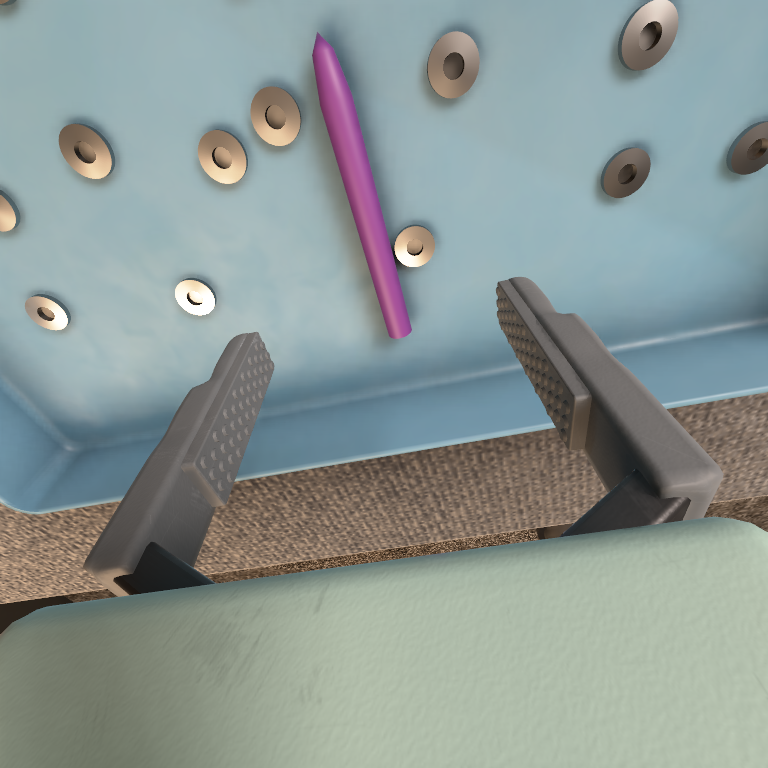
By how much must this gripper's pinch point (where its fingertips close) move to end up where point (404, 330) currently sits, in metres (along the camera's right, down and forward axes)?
(0.015, -0.015, 0.118)

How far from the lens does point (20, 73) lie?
18.0 cm

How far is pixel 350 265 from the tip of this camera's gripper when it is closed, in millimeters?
120

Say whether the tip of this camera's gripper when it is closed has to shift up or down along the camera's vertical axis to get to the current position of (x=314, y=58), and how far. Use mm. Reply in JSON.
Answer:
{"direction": "up", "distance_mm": 124}

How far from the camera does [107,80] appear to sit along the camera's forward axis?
0.598 feet

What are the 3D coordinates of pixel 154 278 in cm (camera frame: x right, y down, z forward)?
(-14.3, -6.6, 24.1)

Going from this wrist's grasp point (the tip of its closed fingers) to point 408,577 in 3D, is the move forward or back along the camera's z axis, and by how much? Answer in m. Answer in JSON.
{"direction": "back", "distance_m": 0.094}

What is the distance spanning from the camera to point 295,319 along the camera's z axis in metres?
0.261

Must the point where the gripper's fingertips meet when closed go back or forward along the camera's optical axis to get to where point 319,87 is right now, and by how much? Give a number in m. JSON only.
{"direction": "forward", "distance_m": 0.043}

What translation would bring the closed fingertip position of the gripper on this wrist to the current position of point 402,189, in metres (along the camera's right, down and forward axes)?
(0.012, -0.088, 0.081)

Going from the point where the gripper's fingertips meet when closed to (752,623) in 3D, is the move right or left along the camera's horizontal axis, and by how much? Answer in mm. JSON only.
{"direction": "right", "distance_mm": 31}

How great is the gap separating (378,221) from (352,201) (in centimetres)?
1.7

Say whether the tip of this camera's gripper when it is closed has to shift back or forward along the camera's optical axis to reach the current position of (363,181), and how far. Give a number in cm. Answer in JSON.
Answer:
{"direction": "forward", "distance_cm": 6.4}

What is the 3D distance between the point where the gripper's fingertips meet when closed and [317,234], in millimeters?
122

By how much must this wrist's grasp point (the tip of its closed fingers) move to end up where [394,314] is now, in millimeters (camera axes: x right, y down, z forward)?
(8, -24, 110)

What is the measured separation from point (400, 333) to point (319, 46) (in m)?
0.146

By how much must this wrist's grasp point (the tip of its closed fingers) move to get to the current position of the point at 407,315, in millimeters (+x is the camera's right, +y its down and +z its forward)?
(17, -25, 116)

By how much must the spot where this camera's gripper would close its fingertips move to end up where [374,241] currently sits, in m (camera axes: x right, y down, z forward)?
(-0.003, -0.060, 0.082)

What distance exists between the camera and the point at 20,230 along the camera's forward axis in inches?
8.74
